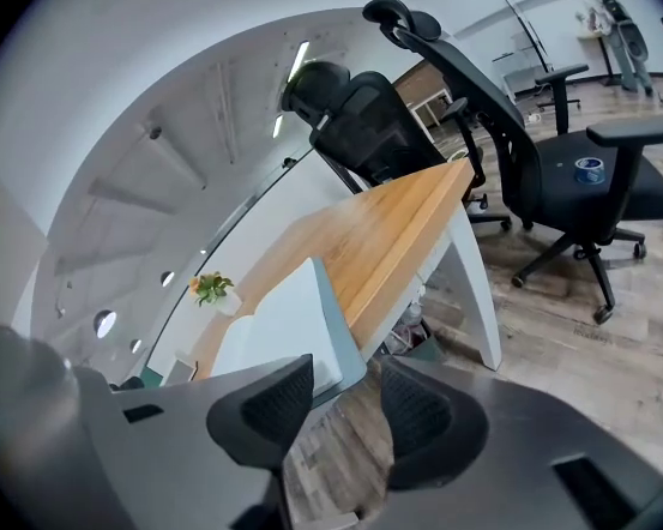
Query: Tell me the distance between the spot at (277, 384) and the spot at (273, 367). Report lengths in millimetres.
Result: roughly 16 millimetres
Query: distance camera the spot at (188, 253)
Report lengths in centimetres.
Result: Depth: 462.7 centimetres.
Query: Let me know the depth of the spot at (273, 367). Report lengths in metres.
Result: 0.088 metres.
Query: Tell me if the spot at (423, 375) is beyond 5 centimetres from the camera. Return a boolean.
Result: True
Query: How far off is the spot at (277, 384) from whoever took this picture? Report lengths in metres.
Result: Roughly 0.073 metres from the viewpoint.
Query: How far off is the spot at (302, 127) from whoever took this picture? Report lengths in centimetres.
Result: Approximately 530.2 centimetres.
